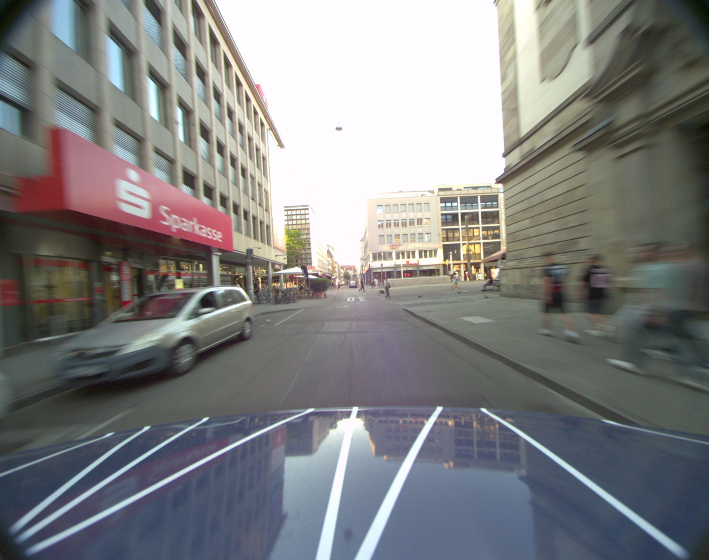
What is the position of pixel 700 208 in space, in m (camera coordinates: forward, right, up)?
(5.02, 6.95, 1.49)

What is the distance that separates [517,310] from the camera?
31.7 feet

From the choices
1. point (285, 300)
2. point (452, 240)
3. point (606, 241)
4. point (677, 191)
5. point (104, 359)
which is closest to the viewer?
point (104, 359)

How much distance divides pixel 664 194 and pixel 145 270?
1927 cm

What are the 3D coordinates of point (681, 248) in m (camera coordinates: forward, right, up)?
(5.01, 6.55, 0.69)

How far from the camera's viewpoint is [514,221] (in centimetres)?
1265

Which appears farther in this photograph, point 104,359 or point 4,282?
point 4,282

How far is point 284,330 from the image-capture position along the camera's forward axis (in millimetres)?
9083

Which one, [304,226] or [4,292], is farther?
[304,226]

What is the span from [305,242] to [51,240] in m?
45.8

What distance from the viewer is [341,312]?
13.4 metres

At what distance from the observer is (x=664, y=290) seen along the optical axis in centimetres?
279

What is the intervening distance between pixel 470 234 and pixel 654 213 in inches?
2254

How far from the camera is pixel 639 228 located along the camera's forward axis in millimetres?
5437

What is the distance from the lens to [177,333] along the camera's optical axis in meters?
4.56

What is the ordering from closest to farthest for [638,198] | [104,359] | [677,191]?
1. [104,359]
2. [677,191]
3. [638,198]

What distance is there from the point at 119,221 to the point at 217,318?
4.81m

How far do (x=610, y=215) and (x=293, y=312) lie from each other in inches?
533

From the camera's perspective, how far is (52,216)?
595cm

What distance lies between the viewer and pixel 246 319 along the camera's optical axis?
23.8 ft

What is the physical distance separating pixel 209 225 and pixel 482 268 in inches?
2117

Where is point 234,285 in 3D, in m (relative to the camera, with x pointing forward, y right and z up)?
(21.36, -10.46, -0.27)

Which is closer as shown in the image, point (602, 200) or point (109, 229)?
point (602, 200)
